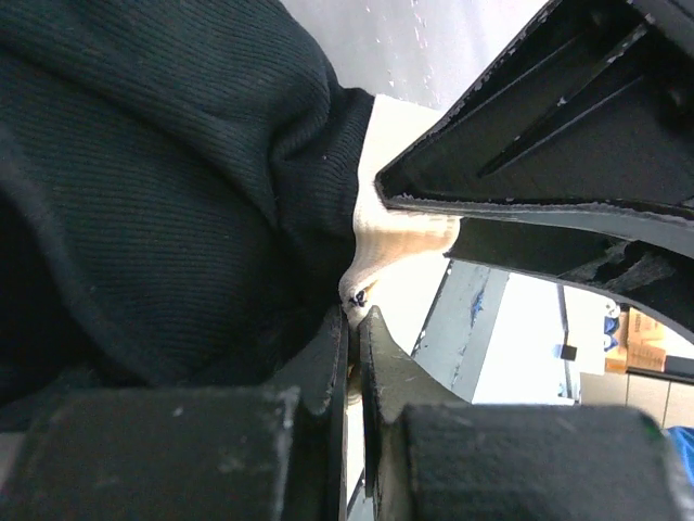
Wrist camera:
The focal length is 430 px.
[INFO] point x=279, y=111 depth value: 13 cm
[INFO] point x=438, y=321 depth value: 29 cm
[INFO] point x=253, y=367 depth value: 13 cm
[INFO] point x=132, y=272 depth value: 10 cm
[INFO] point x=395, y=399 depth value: 7 cm
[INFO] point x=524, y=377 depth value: 51 cm
